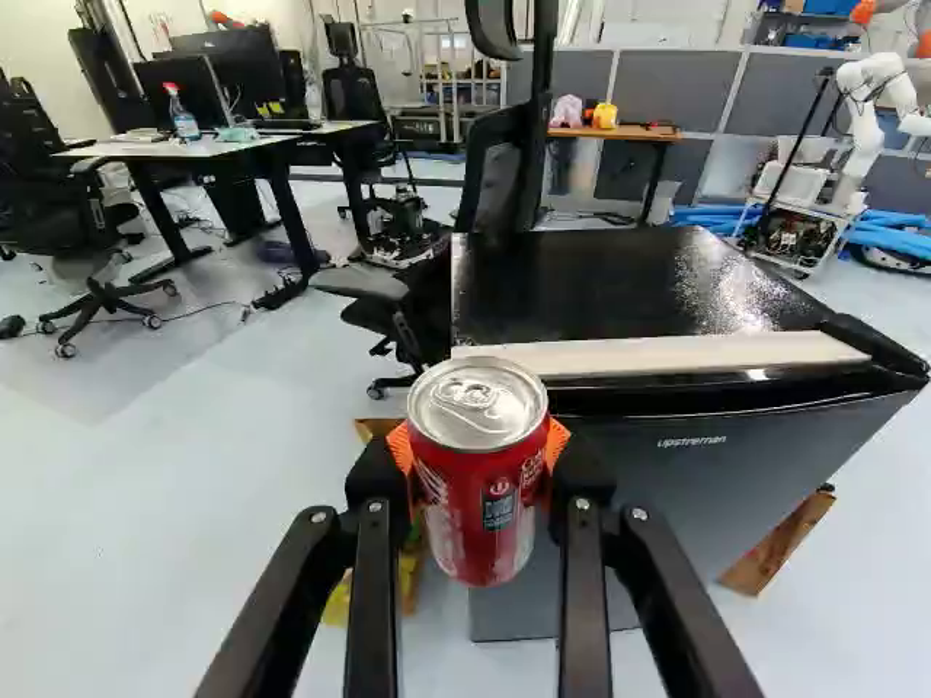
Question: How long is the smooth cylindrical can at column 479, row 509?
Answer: 11.0 centimetres

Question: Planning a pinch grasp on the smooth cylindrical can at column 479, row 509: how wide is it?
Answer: 5.1 centimetres

